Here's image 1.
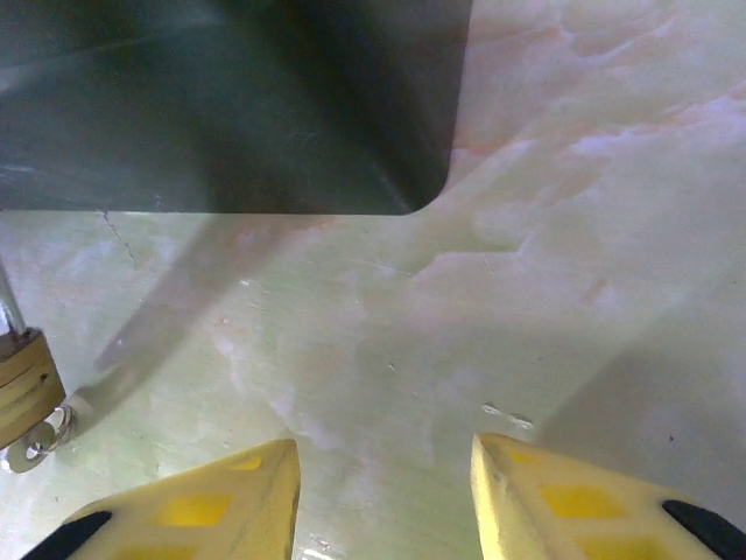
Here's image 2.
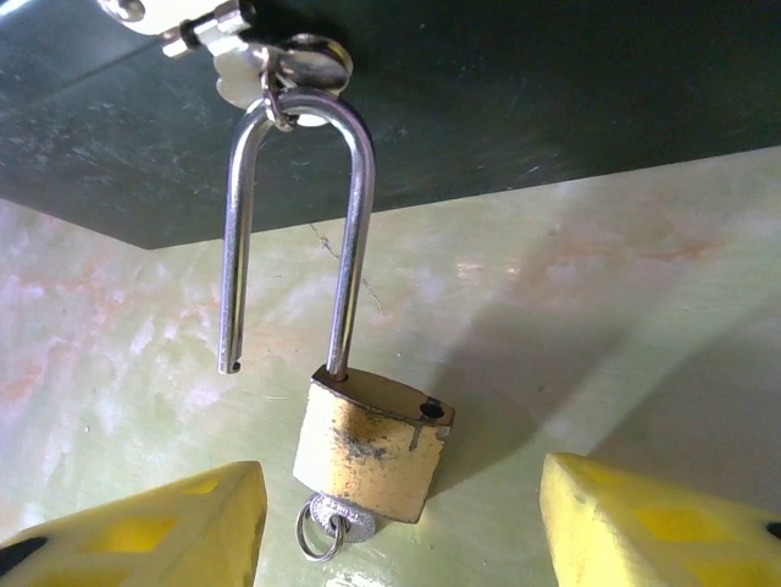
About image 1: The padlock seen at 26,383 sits 5.0 in from the camera.
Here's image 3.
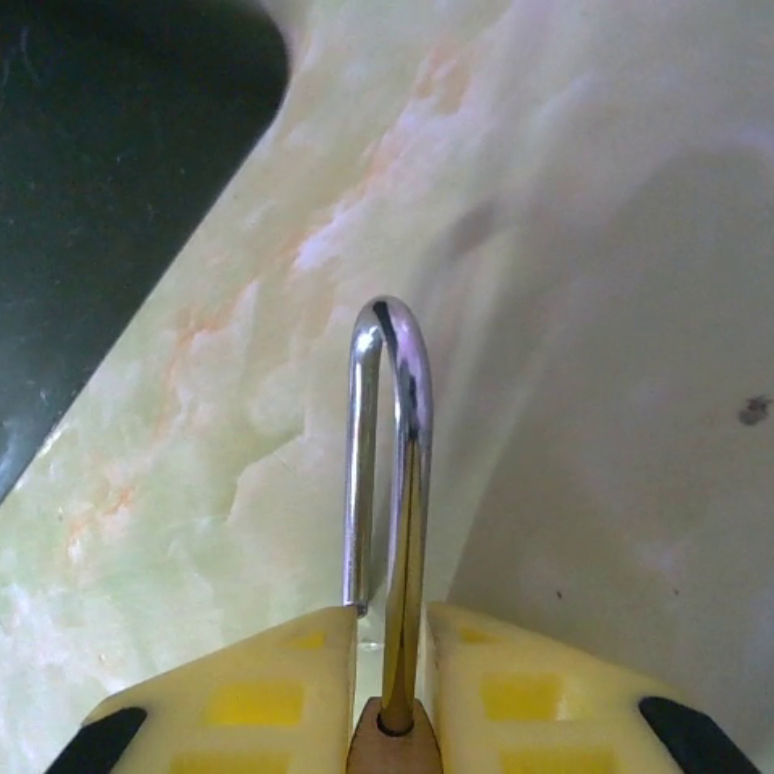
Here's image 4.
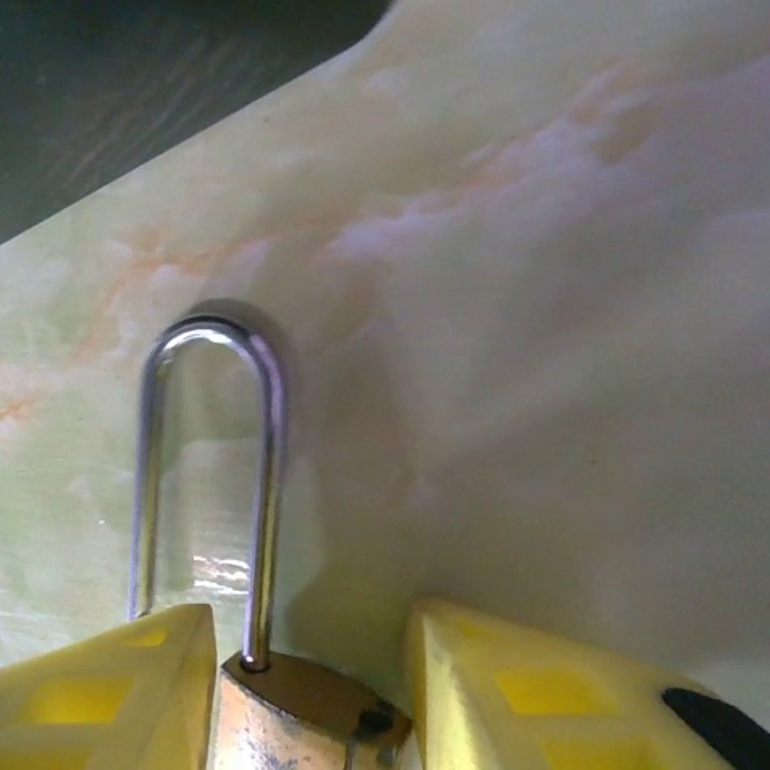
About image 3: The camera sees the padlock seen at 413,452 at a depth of 3.1 in.
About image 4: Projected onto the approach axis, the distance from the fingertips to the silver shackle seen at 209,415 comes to 0.8 in.
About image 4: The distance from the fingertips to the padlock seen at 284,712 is 0.5 in.
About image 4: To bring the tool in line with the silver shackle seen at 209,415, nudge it left.
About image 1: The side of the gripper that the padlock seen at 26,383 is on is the left.
